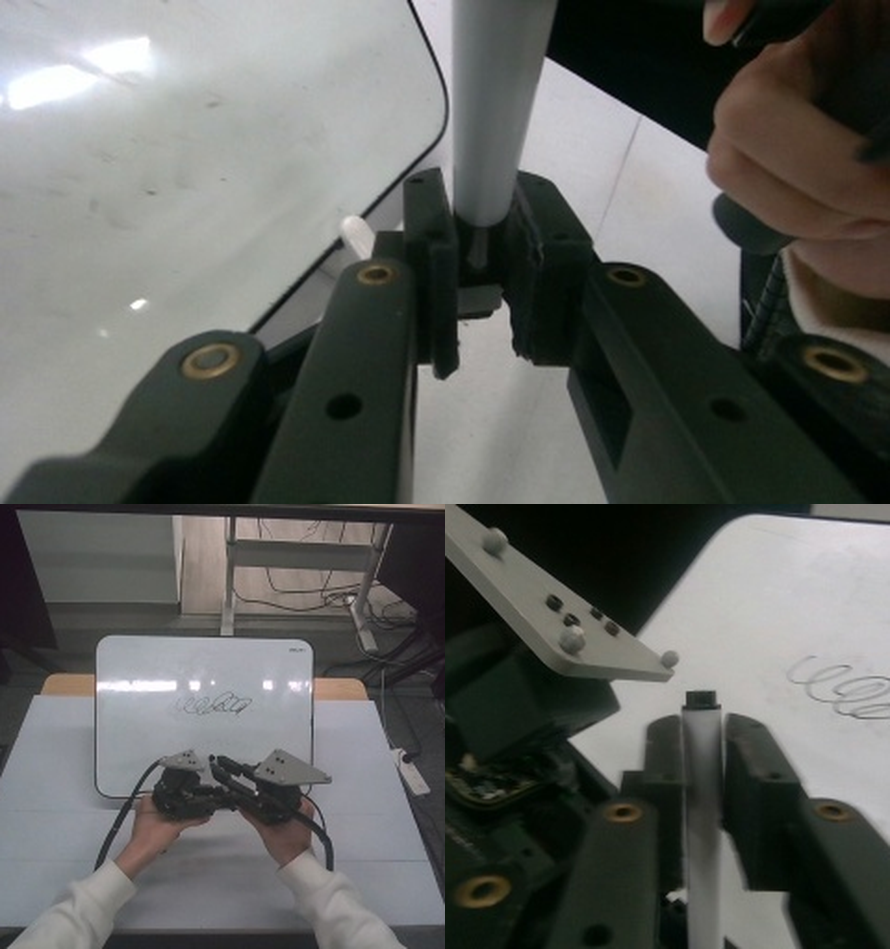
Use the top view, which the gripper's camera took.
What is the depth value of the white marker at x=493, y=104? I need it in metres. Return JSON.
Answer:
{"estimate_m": 0.069}
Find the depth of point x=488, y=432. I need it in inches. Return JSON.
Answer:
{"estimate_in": 7.5}
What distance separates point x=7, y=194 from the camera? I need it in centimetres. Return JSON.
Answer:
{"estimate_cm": 10.4}
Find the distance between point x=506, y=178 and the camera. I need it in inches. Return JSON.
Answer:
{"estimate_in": 3.4}
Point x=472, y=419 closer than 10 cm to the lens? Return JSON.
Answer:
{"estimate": false}
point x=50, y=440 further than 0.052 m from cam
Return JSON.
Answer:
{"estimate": true}
